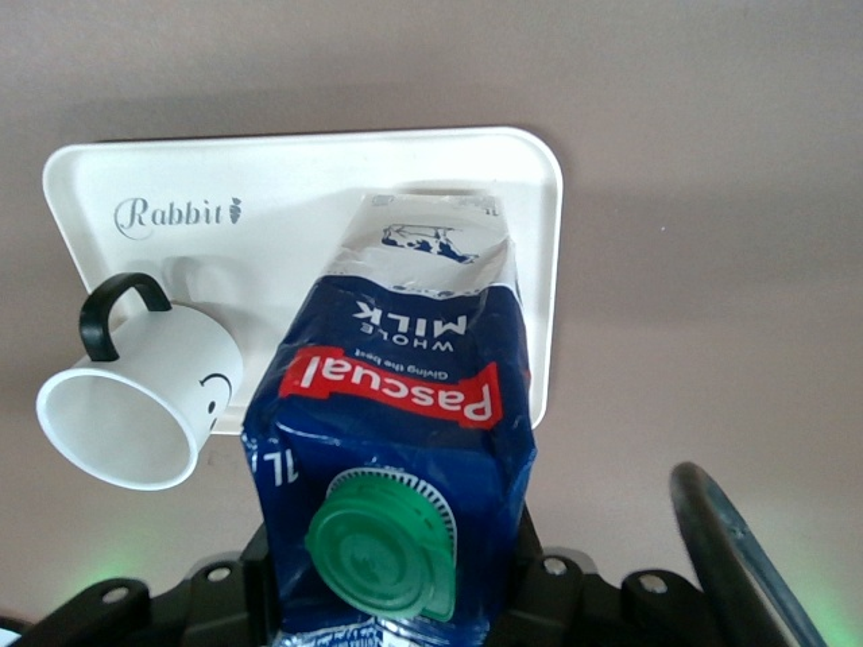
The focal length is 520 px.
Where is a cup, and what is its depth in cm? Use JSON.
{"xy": [130, 414], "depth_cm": 34.8}
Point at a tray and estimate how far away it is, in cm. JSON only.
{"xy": [235, 221], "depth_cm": 32.4}
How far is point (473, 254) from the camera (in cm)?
17.7
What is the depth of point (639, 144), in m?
0.280
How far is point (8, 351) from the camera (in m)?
0.405
